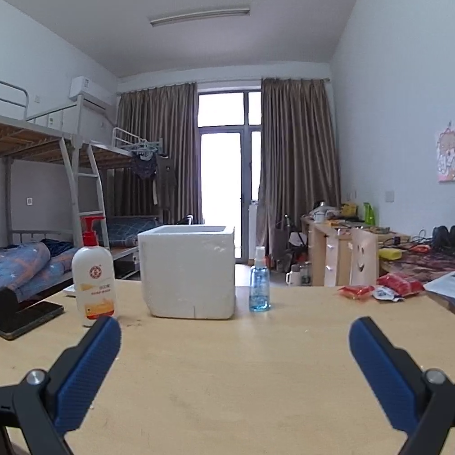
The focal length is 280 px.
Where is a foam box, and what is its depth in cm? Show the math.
Pixel: (189, 272)
Edges: (140, 272), (234, 272)
Size in the image = 234 - 140 = 94 px
True size: about 17.3 cm
Distance = focal length * true size / size in the image = 280 * 17.3 / 94 = 51.5 cm
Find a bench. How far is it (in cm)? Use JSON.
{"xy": [256, 382], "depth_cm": 30.8}
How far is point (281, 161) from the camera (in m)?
3.619
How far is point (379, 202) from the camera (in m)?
2.211
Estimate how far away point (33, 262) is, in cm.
130.1
